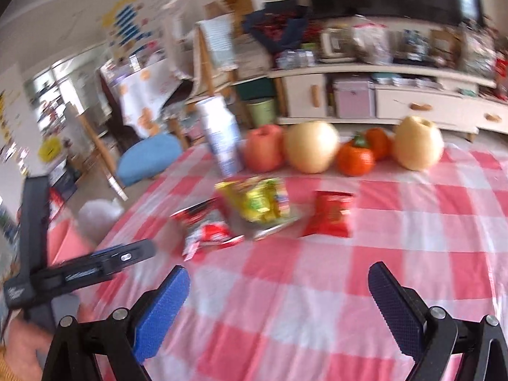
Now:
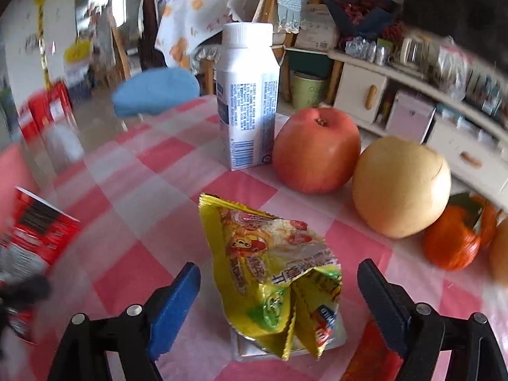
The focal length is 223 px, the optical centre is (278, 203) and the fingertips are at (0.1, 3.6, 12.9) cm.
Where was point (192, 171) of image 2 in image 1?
[206, 186]
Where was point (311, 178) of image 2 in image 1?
[266, 163]
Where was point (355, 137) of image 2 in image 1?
[277, 133]
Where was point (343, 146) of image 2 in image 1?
[275, 140]
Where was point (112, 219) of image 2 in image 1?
[171, 223]
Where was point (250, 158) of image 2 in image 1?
[235, 168]
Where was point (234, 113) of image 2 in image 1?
[219, 147]
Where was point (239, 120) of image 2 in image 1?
[222, 149]
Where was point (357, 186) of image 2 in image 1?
[288, 157]
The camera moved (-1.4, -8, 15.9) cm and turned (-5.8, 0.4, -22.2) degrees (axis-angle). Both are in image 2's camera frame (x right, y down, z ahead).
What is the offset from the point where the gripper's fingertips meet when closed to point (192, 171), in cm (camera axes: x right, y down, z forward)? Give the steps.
In image 1: (206, 186)
Lens distortion: small
With the camera's turn undone = (206, 186) rotated by (5.8, -0.4, 22.2) degrees = (219, 137)
Disparity in y = 137 - 171 = -34 px
Pixels from centre = 137 - 203 = -66 px
Depth = (focal length * move down - pixels from centre * move ahead) / disparity = (223 * (-8) - (-66) * 15.9) / (-34) = (-1784 - (-1049.4)) / (-34) = -734.6 / (-34) = 21.6 cm
Right of the camera: about -8.8 cm
Down from the camera: about -3.2 cm
Offset = (right, down, depth) - fingertips = (-8.8, -3.2, 21.6) - (0.1, 3.6, 12.9) = (-8.9, -6.8, 8.7) cm
Between the fingers? no
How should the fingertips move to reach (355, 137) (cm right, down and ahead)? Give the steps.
In image 1: (277, 133)
Lens distortion: too large to triangulate
Depth: about 16.2 cm
Right of the camera: about 6.0 cm
Down from the camera: about -5.2 cm
Offset = (right, down, depth) - fingertips = (6.0, -5.2, 16.2) - (0.1, 3.6, 12.9) = (5.9, -8.8, 3.3) cm
Between the fingers? no
